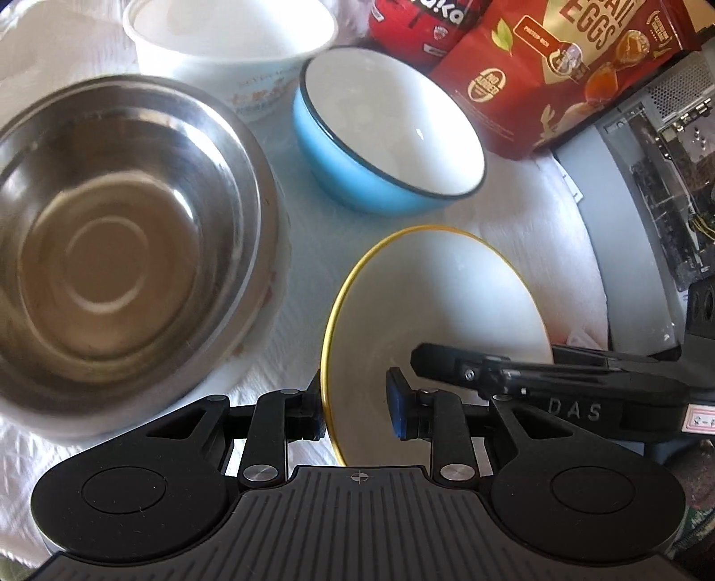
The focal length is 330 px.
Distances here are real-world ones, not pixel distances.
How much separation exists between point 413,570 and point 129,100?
208mm

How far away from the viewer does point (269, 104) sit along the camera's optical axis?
7.65 inches

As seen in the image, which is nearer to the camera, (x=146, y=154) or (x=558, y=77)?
(x=146, y=154)

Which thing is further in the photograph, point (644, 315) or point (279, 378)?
point (644, 315)

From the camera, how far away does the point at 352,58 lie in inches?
7.43

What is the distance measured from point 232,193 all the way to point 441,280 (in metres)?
0.12

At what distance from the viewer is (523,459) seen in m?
0.06

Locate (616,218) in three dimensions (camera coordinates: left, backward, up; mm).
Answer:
(-316, -316, 96)

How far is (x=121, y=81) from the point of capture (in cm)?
11.2

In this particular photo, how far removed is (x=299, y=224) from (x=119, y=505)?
0.607 feet

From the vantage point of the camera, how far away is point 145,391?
0.301ft

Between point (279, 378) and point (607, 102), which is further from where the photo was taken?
point (607, 102)

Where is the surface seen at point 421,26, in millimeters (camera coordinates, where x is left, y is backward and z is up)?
(-56, -226, 243)

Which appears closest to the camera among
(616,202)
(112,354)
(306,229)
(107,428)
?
(107,428)

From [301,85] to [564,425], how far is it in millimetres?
188

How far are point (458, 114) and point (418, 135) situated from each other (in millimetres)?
37

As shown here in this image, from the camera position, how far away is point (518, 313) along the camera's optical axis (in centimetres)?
18.0

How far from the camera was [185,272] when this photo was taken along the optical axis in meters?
0.15

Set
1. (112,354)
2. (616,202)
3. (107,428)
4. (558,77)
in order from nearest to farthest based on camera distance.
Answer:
(107,428), (112,354), (558,77), (616,202)

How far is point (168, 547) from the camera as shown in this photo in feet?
0.12

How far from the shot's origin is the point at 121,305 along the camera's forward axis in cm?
13.6

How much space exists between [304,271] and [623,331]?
0.35 meters

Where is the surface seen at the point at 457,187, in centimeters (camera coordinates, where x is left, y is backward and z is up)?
(-6.5, -20.7, 7.1)
